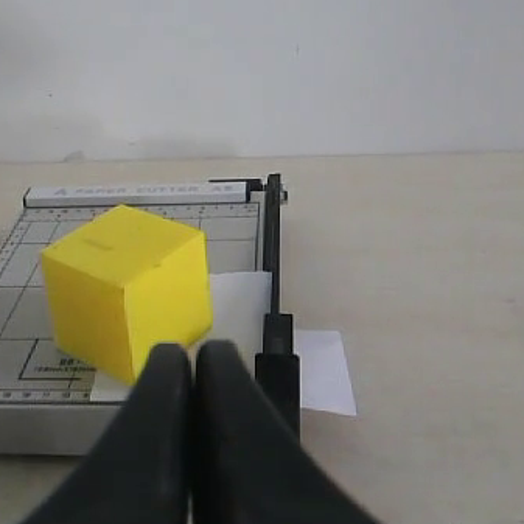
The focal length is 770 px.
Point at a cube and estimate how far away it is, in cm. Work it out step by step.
Position in the image: (126, 277)
Opposite edges: (48, 302), (209, 286)
Apparent span = sqrt((209 - 48)^2 + (302 - 286)^2) = 162 px
Physical span ≈ 8.3 cm
Depth = focal length * physical span / apparent span = 770 * 8.3 / 162 = 39.5 cm
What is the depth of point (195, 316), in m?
0.402
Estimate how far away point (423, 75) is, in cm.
64.4
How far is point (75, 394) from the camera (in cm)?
37.9
